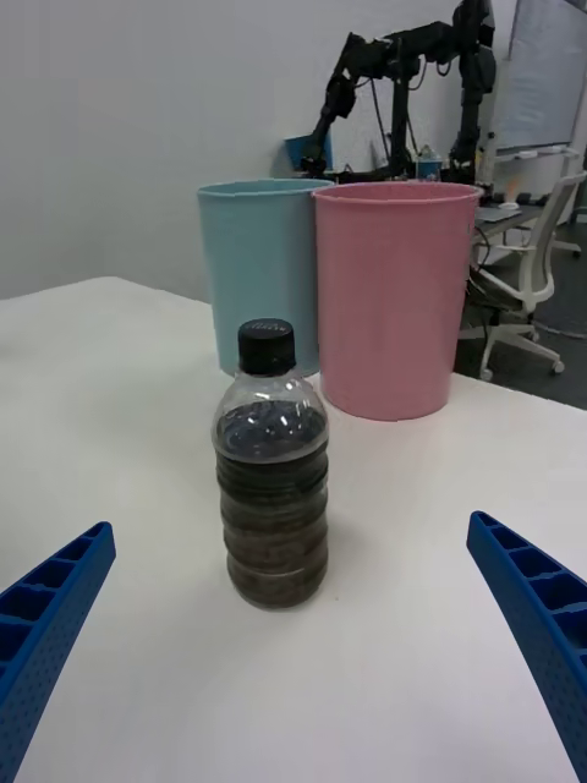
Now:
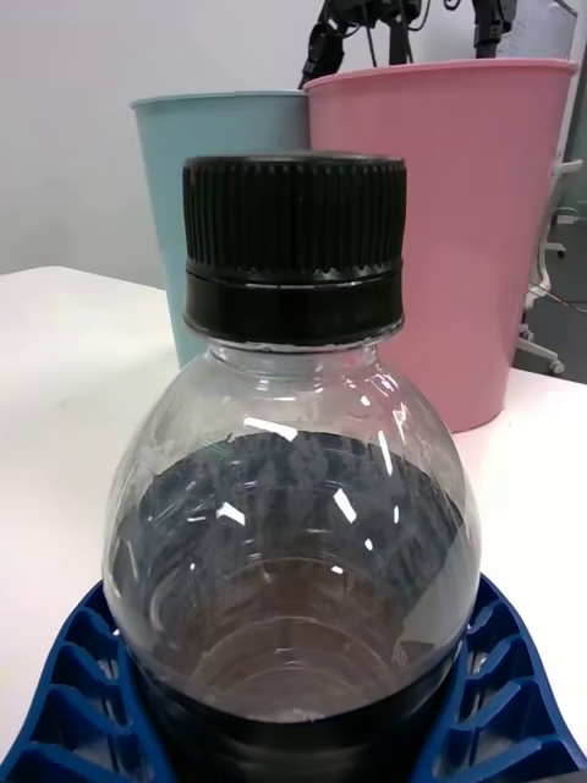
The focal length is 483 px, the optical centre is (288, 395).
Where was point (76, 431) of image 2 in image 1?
[154, 414]
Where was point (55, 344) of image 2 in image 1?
[125, 349]
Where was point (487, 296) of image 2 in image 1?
[427, 333]
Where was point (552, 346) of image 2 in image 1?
[553, 349]
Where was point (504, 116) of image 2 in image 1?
[431, 230]
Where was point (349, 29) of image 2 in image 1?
[360, 80]
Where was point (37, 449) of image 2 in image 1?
[130, 425]
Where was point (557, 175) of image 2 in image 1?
[559, 188]
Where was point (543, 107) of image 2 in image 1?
[456, 223]
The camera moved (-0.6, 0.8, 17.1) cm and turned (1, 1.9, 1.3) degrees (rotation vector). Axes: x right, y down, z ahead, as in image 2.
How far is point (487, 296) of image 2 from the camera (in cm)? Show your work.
Match in image 1: (427, 333)
Lens distortion: small
With the camera's turn undone = (427, 333) rotated by (-1, -1.9, -1.3) degrees = (408, 339)
Shift in x = 408 - 487 = -79 px
Pixels from centre = 408 - 288 = 120 px
Depth = (focal length * move right - pixels from centre * move ahead) / shift = (483 * (-0.6) - 120 * 17.1) / (-79) = (-289.8 - 2052) / (-79) = -2341.8 / (-79) = 29.6 cm
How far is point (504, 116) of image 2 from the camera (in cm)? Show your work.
Match in image 1: (431, 230)
Lens distortion: small
With the camera's turn undone = (431, 230) rotated by (-1, -1.9, -1.3) degrees = (409, 238)
Shift in y = 238 - 116 = 122 px
Pixels from centre = 238 - 395 = -157 px
Depth = (focal length * move down - pixels from centre * move ahead) / shift = (483 * 0.8 - (-157) * 17.1) / 122 = (386.4 - (-2684.7)) / 122 = 3071.1 / 122 = 25.2 cm
